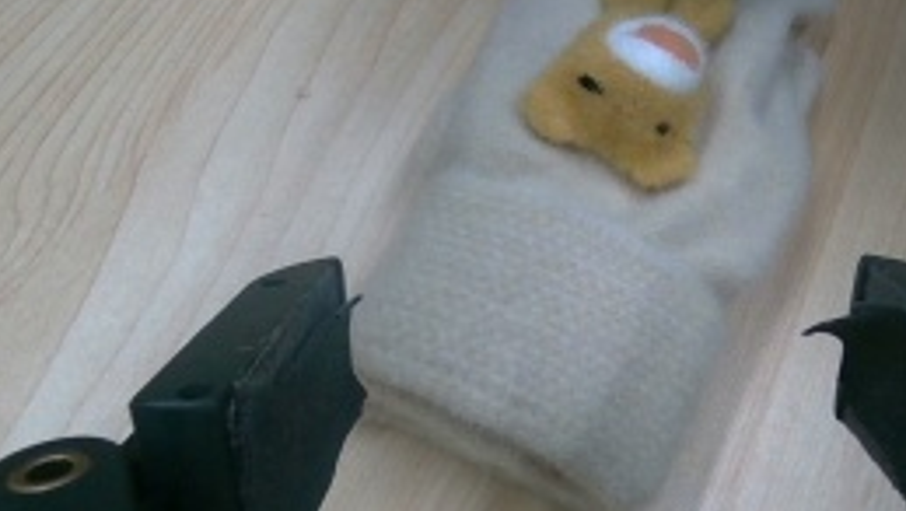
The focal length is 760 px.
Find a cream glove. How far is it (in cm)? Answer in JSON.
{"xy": [557, 278], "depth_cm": 15.0}
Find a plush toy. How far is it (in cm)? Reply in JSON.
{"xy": [613, 103], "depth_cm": 16.0}
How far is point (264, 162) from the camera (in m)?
0.20
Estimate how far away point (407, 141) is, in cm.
21.0
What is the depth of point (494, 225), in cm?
15.4
